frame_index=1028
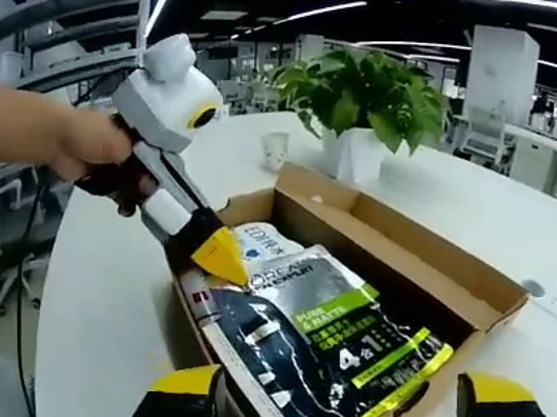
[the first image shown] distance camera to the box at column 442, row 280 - 30.2 cm
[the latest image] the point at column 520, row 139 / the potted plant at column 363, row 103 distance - 273.5 cm
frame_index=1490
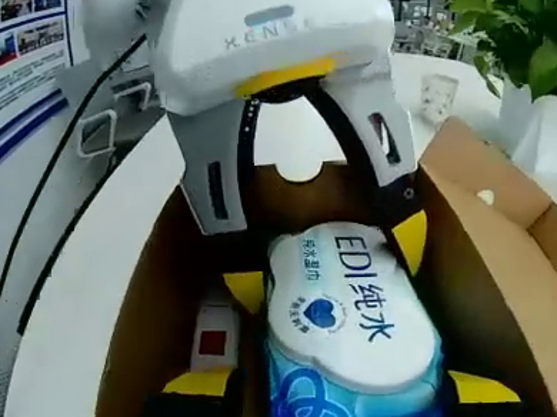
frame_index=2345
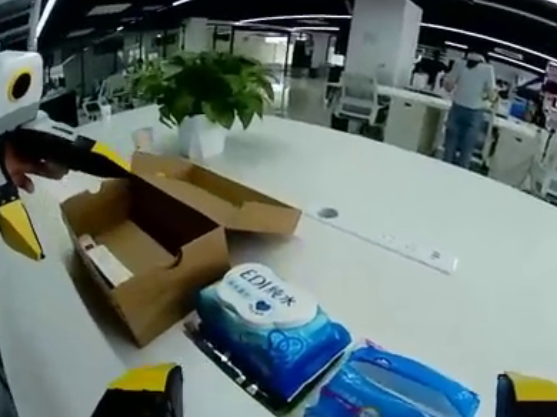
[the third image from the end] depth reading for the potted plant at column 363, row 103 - 54.6 cm
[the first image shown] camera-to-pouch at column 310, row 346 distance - 18.3 cm
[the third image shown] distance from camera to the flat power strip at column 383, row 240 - 48.4 cm
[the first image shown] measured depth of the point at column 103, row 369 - 23.0 cm
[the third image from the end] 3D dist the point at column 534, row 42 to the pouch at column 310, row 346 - 599.3 cm
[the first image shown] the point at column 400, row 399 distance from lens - 13.2 cm
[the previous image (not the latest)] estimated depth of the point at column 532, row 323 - 8.4 cm
